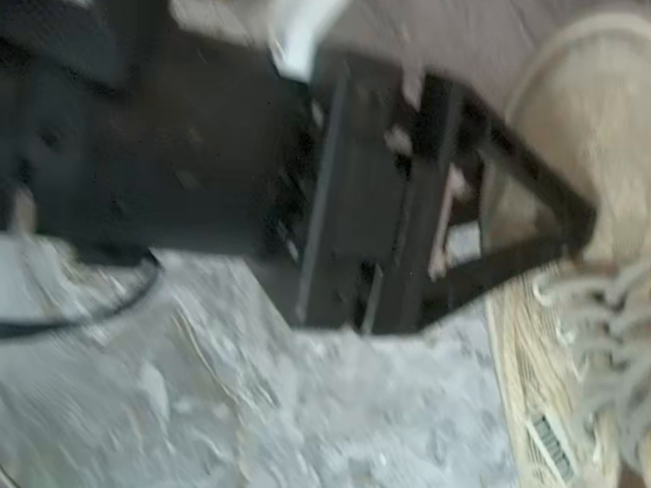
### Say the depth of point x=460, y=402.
Along the camera's viewing axis, point x=460, y=402 is 26.5 centimeters out.

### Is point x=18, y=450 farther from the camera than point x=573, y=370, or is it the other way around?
Between point x=18, y=450 and point x=573, y=370, the more distant from the lens is point x=18, y=450.

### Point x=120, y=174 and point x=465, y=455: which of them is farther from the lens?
Measured from the camera, the farther of point x=120, y=174 and point x=465, y=455 is point x=465, y=455.

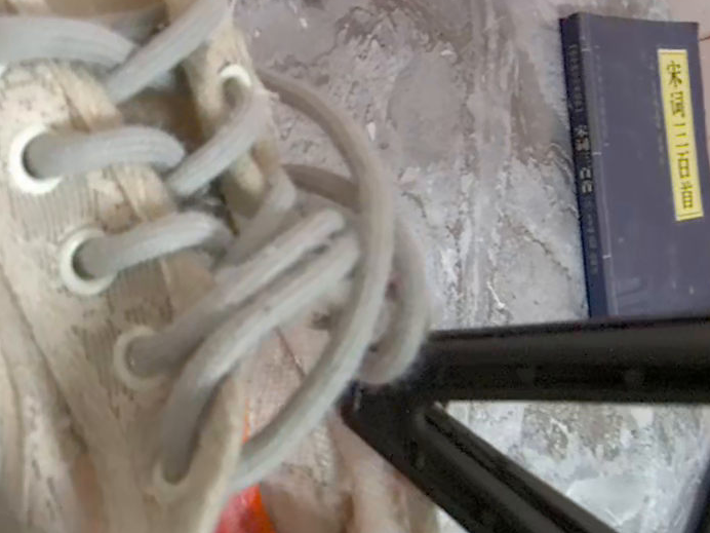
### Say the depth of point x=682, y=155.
Along the camera's viewing axis, point x=682, y=155 is 47.6 centimeters out.

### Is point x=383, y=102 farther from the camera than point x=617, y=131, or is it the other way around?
Between point x=383, y=102 and point x=617, y=131, the more distant from the lens is point x=617, y=131.

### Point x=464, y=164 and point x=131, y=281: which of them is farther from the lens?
Measured from the camera, the farther of point x=464, y=164 and point x=131, y=281 is point x=464, y=164.

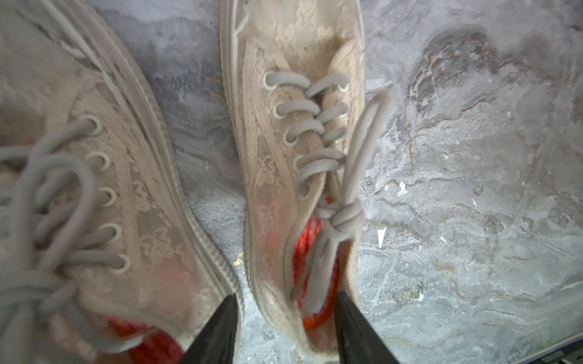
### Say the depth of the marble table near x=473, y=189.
Along the camera's viewing axis, the marble table near x=473, y=189 is 22.7 centimeters out.

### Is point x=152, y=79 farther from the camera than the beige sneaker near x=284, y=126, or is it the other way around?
Between point x=152, y=79 and the beige sneaker near x=284, y=126, the more distant from the lens is point x=152, y=79.

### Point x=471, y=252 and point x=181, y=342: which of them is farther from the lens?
Measured from the camera, the farther of point x=471, y=252 and point x=181, y=342 is point x=471, y=252.

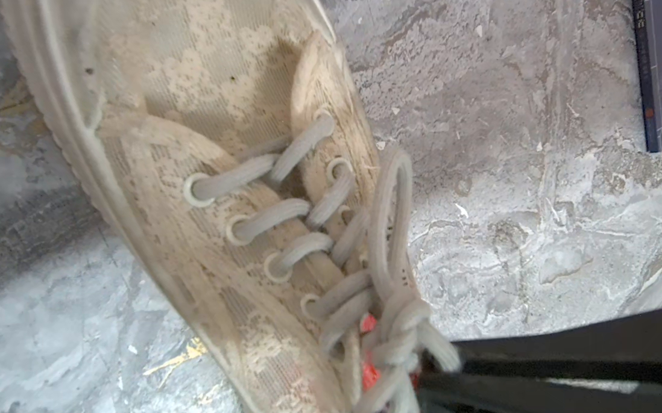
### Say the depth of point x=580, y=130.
Along the camera's viewing axis, point x=580, y=130 is 28.0 centimeters out.

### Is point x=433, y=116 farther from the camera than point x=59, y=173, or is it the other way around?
Between point x=433, y=116 and point x=59, y=173, the more distant from the lens is point x=433, y=116.

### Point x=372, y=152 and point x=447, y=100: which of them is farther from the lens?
Measured from the camera, the farther of point x=372, y=152 and point x=447, y=100 is point x=447, y=100.

